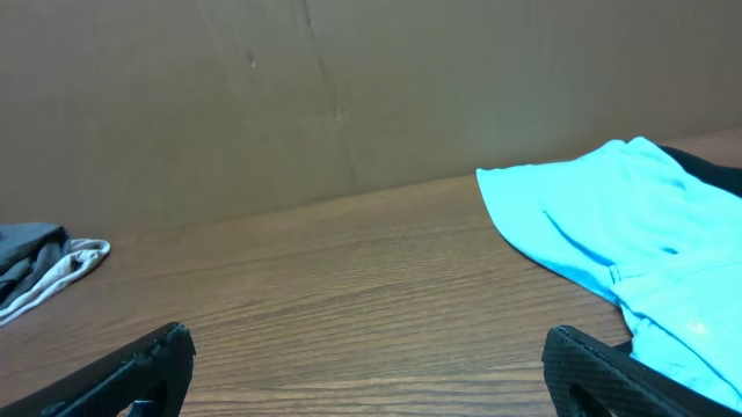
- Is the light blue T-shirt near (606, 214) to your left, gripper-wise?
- no
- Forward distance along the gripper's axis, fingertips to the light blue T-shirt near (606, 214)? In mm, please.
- That'd be 301 millimetres.
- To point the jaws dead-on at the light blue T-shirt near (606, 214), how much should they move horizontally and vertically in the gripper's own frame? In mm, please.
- It's 261 millimetres right and 107 millimetres down in the gripper's frame.
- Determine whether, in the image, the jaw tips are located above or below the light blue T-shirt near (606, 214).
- The jaw tips appear below the light blue T-shirt near (606, 214) in the image.
